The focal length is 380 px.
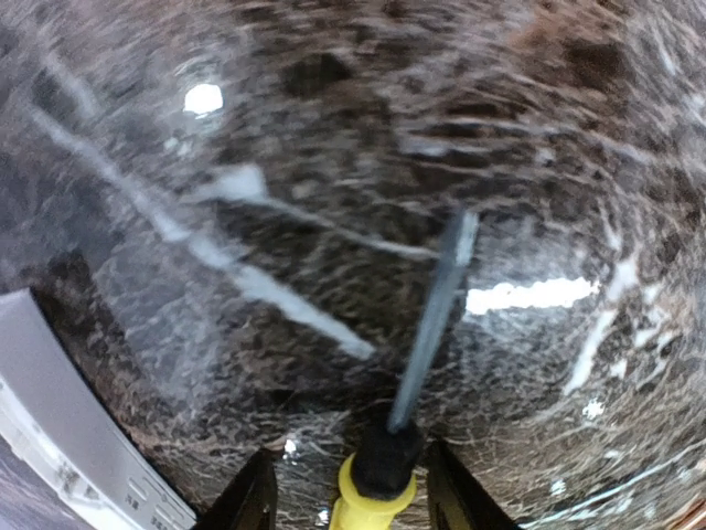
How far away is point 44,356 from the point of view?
7.1cm

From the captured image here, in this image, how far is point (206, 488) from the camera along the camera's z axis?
10.6cm

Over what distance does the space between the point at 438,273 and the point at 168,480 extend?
0.369ft

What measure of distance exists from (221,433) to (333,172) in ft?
0.241

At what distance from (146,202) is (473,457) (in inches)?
4.04

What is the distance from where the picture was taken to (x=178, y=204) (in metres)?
0.061

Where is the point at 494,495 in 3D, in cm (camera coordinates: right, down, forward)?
(5.1, 7.7, 10.5)

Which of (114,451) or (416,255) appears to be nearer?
(416,255)

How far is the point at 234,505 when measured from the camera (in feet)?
0.211

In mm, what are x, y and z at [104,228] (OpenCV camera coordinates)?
(-47, -8, 64)

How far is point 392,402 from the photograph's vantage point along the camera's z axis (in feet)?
0.269

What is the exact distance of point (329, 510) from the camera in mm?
109

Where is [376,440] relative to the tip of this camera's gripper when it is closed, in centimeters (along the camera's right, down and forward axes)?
(0.5, -1.7, -1.6)

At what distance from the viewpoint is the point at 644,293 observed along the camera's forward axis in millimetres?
68

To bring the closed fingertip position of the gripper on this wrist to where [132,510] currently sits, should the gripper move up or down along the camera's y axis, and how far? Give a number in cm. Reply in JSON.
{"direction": "down", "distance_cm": 1.8}

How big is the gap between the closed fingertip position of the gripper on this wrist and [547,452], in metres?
0.059

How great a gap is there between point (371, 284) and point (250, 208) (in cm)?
2.5

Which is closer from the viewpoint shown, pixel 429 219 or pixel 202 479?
pixel 429 219

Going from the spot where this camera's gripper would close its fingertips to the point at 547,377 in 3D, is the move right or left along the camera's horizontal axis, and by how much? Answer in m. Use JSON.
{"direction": "right", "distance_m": 0.046}

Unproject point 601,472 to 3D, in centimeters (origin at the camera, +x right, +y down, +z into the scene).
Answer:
(9.6, 7.6, 10.3)

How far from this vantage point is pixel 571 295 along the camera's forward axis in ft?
0.224

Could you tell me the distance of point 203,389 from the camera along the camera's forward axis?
8.2 cm

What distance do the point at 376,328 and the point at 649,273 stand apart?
0.063 m

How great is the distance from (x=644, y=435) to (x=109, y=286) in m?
0.167

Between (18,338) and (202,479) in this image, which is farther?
(202,479)
